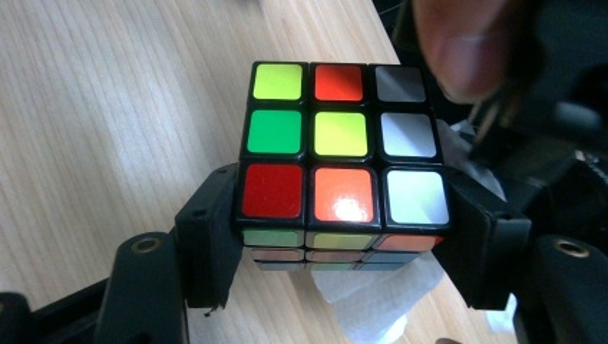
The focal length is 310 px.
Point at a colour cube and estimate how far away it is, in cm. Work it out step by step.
Location: (343, 154)
Opposite edges: (240, 166), (440, 166)
Span in the image = 440 - 240 = 200 px
Physical span ~ 4.9 cm
Depth = focal length * physical span / span in the image = 310 * 4.9 / 200 = 7.6 cm
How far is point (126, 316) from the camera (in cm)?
4.6
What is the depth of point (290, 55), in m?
0.259
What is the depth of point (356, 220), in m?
0.070
